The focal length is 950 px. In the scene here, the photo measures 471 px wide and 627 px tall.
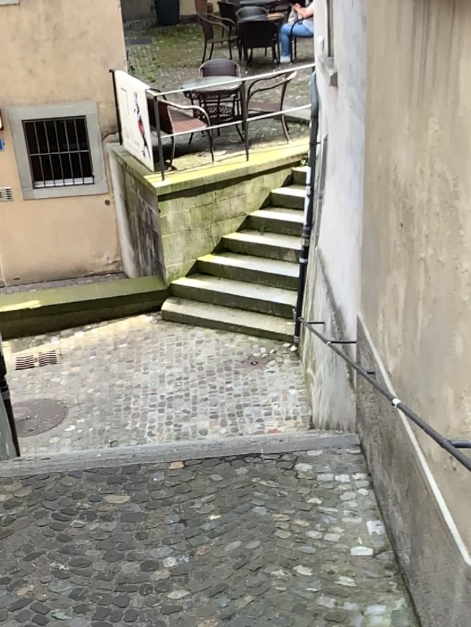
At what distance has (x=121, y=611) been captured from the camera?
418cm

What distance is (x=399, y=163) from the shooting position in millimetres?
3876

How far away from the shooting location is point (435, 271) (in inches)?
135

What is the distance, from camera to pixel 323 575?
4347mm

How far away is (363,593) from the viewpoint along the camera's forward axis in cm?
421

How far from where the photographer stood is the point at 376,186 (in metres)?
4.31

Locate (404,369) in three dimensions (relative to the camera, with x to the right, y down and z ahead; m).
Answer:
(0.72, 0.24, 4.02)

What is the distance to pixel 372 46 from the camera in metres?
4.19

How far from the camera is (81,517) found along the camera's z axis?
4.88 metres

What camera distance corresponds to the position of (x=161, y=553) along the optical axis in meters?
4.56

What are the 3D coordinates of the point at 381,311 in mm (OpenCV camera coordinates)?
(670, -9, 4364)
